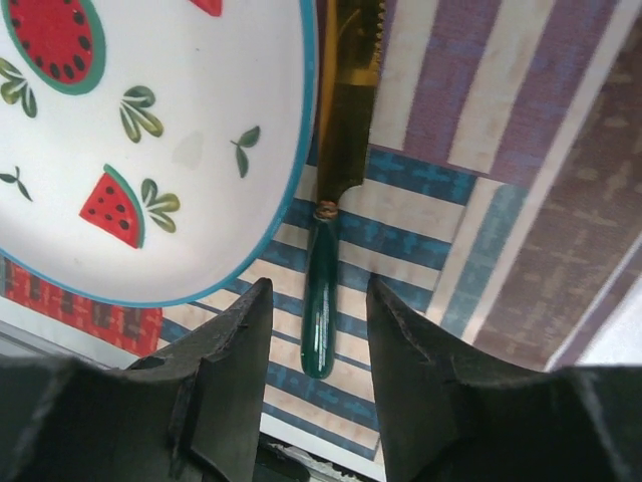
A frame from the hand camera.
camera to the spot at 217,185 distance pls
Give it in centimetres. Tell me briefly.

Around 14.0 centimeters.

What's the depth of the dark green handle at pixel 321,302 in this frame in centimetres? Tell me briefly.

Somewhere near 15.4 centimeters.

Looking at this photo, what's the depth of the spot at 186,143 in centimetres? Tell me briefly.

Close to 13.6 centimeters.

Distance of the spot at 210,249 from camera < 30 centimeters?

Yep

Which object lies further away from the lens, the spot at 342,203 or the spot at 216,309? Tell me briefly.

The spot at 216,309 is the more distant one.

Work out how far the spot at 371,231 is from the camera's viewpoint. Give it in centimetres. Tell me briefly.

It's about 13.9 centimeters away.

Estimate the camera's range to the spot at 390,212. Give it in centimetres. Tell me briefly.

It's roughly 13.3 centimeters from the lens.

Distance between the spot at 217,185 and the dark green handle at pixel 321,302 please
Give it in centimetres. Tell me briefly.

Somewhere around 5.9 centimeters.

